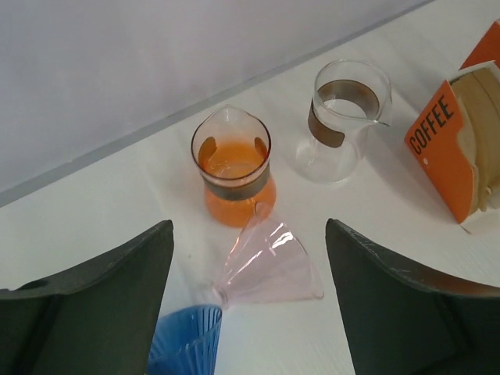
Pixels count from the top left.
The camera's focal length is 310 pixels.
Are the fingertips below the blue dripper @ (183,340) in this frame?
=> No
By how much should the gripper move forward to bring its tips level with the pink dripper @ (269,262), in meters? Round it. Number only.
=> 0.08
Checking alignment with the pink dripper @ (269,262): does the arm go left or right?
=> right
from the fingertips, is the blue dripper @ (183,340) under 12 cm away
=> No
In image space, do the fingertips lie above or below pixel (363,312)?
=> Above
